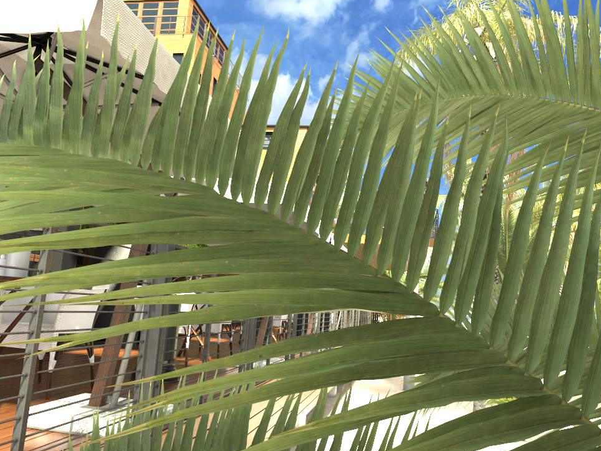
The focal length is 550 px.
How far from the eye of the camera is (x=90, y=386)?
4.18 meters

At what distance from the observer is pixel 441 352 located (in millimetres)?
427

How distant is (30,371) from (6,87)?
2798mm

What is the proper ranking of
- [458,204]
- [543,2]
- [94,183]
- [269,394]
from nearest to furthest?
[269,394]
[94,183]
[458,204]
[543,2]

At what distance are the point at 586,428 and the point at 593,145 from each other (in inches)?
33.7

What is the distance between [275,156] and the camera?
0.68 metres

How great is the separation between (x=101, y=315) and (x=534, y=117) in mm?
7018

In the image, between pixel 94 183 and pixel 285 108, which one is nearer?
pixel 94 183

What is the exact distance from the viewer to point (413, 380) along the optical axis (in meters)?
2.56

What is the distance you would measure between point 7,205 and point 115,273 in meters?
0.26

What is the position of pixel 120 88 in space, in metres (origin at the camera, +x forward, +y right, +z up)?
(3.85, -1.26, 0.96)

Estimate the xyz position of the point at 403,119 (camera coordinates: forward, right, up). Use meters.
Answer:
(1.75, 0.33, 0.34)

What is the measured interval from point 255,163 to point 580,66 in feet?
3.11

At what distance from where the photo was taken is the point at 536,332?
1.66 ft

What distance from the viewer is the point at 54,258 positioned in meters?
6.15

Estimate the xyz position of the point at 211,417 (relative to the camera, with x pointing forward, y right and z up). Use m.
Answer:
(3.69, -0.59, -1.27)

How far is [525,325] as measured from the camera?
51 centimetres

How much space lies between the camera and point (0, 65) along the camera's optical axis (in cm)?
368

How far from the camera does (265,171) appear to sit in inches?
26.0

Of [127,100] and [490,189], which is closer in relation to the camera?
[490,189]

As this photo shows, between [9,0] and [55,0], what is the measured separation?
205 mm

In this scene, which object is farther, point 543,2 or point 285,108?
point 543,2

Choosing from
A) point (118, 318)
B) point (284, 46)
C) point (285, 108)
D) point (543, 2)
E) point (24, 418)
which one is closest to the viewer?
point (285, 108)
